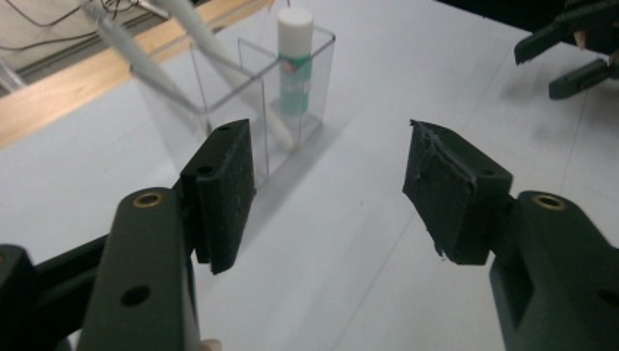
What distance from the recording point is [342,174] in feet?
0.86

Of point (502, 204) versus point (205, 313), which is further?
point (205, 313)

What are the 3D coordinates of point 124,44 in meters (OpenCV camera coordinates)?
(-0.096, -0.068, 0.163)

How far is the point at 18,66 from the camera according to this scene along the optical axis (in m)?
1.31

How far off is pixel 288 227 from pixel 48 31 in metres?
1.88

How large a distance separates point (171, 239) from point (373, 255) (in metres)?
0.18

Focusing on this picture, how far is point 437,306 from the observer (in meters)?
0.20

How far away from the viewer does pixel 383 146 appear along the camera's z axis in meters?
0.28

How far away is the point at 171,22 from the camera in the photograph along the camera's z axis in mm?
429

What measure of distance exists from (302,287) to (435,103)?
0.23 metres

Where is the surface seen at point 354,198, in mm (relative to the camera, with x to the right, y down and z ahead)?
(35, 18, 249)

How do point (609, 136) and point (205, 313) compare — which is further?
point (609, 136)

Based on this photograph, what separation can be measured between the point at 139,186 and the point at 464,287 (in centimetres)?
24.8

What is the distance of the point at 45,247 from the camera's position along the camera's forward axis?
8.36 inches

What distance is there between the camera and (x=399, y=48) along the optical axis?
0.39 metres

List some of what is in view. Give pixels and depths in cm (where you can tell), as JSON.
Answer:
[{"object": "holder", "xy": [241, 103], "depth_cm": 17.2}, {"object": "bottle", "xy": [294, 62]}]

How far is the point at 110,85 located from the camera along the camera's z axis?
345 millimetres
